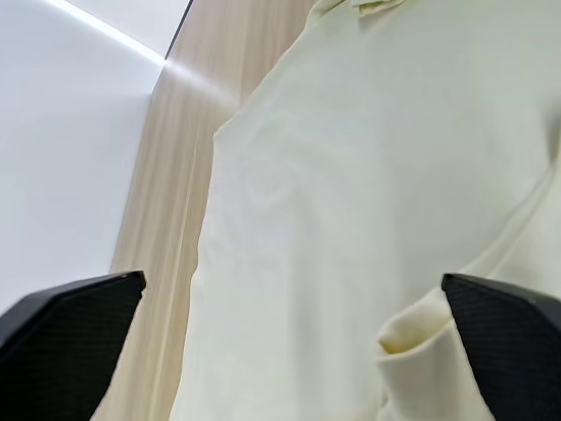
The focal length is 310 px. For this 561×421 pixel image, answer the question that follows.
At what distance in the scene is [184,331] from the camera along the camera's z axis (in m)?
0.30

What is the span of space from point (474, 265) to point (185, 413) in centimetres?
25.8

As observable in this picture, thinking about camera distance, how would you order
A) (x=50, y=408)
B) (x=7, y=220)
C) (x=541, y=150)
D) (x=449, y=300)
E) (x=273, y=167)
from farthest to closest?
(x=7, y=220) > (x=273, y=167) > (x=541, y=150) > (x=449, y=300) > (x=50, y=408)

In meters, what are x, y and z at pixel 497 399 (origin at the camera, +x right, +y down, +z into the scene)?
(0.050, 0.043, 0.065)

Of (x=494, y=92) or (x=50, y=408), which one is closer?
(x=50, y=408)

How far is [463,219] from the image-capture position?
0.393ft

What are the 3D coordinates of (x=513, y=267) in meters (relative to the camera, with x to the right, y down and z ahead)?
(0.078, 0.019, 0.100)

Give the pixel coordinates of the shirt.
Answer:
(365, 164)

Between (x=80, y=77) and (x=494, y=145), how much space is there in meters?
0.90

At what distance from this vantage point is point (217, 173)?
35.4 centimetres

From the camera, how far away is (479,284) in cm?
7.4

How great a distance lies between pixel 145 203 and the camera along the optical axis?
620 mm

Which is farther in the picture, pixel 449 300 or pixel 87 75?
pixel 87 75

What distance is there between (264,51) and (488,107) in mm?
266

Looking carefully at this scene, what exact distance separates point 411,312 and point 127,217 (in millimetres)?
729

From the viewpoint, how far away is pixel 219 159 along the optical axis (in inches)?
14.13

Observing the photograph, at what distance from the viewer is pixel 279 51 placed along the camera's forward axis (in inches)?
12.21

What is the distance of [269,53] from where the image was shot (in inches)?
12.97
